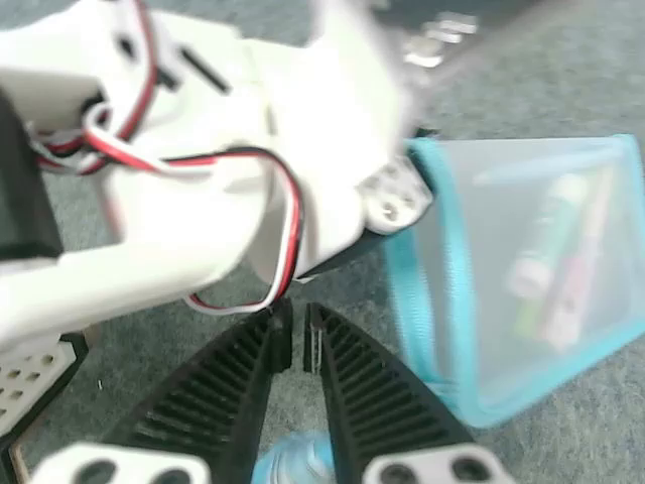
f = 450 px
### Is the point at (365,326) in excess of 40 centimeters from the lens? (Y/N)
N.

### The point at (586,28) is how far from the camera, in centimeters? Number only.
36.8

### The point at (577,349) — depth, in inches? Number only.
11.5

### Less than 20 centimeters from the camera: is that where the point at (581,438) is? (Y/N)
N.

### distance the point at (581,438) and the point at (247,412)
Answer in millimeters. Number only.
277

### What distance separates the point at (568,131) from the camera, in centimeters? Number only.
34.8

